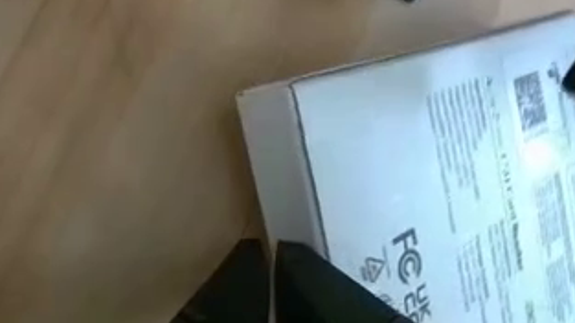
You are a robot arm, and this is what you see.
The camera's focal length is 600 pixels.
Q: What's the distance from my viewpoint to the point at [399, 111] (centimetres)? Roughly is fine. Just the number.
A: 12
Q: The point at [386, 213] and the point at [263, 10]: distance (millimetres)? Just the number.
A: 46
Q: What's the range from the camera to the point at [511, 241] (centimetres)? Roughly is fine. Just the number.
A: 14
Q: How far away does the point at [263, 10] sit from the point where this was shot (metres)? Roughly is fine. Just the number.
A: 0.12
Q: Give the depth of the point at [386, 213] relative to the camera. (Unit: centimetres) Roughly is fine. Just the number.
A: 11
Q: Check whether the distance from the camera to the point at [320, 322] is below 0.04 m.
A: No
